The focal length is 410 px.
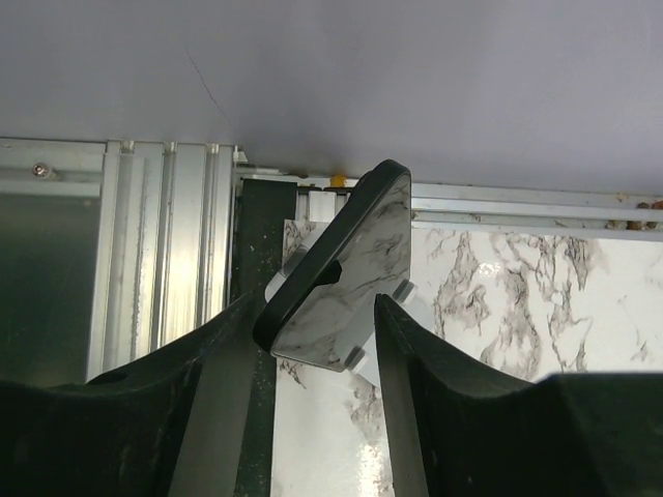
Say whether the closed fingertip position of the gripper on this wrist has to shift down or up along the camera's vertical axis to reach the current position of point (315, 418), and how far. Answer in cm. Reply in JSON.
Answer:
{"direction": "down", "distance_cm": 9.5}

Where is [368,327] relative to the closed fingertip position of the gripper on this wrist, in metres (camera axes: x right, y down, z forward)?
(0.026, 0.023, 0.080)

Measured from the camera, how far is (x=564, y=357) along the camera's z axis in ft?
0.985

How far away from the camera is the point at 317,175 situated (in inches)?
13.50

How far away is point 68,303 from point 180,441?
0.254 m

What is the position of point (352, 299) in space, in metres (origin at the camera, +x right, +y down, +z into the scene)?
(0.007, 0.018, 0.160)

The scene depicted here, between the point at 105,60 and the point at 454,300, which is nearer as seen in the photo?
the point at 105,60

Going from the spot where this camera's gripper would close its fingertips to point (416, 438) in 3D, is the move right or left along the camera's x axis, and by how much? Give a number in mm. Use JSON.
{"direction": "right", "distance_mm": 23}

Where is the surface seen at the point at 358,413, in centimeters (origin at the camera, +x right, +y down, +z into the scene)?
(1.7, 11.1, 28.1)

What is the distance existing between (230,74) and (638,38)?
17.2 cm

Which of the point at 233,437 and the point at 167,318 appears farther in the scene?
the point at 167,318

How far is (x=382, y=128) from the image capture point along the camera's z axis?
0.809ft

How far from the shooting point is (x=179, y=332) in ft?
0.908

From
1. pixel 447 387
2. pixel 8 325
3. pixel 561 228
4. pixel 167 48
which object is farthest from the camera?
pixel 561 228

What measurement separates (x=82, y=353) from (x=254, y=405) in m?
0.121

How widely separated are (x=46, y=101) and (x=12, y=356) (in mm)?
167

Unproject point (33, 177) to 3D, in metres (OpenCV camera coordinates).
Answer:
(-0.209, -0.053, 0.279)

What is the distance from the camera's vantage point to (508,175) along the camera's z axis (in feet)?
1.047

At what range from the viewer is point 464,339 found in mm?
295

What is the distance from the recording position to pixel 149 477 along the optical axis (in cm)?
6.4

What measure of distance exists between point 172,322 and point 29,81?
160mm

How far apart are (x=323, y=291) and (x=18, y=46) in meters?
0.176

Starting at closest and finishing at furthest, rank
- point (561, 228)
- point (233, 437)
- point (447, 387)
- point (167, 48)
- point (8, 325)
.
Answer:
point (447, 387) < point (233, 437) < point (167, 48) < point (8, 325) < point (561, 228)

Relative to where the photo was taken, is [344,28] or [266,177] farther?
[266,177]

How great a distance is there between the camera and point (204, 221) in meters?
0.287

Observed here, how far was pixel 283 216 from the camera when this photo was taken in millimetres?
309

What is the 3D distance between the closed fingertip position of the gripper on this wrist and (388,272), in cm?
4.9
